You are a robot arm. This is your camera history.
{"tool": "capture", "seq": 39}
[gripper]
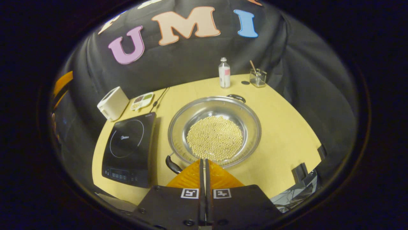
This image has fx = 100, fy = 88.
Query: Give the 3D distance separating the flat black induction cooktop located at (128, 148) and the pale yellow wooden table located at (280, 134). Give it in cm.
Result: ~54.6 centimetres
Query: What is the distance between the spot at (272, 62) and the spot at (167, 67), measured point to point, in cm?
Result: ~79.9 centimetres
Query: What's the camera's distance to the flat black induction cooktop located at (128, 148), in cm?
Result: ~26.4 centimetres
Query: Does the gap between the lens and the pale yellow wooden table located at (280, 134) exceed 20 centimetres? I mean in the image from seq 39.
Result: yes
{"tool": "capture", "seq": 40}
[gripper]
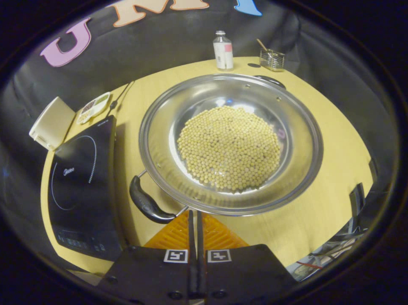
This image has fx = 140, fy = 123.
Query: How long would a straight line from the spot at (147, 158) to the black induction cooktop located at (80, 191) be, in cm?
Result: ~15.5 centimetres
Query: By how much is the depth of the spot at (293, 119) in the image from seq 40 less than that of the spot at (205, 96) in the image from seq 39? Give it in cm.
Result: 30.5 centimetres
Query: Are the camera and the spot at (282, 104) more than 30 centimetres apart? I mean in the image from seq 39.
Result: yes
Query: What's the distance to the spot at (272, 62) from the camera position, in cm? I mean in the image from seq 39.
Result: ~57.1 centimetres
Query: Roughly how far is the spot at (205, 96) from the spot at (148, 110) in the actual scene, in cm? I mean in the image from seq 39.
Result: ~31.0 centimetres
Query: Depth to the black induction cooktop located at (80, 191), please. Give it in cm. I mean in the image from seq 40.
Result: ~15.2 centimetres
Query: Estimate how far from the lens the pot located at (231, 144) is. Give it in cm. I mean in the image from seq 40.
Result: ~22.2 centimetres
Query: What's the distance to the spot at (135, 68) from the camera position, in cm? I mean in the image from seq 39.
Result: ~45.5 centimetres
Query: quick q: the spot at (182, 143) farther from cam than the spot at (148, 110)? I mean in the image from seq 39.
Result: no
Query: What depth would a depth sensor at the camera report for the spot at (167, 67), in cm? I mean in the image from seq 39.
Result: ~53.1 centimetres
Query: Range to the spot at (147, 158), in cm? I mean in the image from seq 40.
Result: ~16.3 centimetres
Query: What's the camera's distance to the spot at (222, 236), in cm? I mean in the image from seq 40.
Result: ~8.9 centimetres
